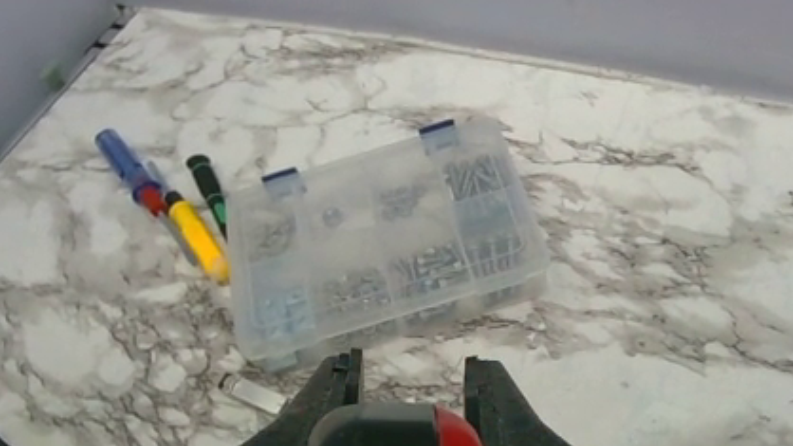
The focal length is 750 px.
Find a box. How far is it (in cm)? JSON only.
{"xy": [406, 238], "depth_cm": 49.1}
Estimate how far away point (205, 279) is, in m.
0.546
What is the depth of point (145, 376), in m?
0.508
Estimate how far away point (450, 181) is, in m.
0.504
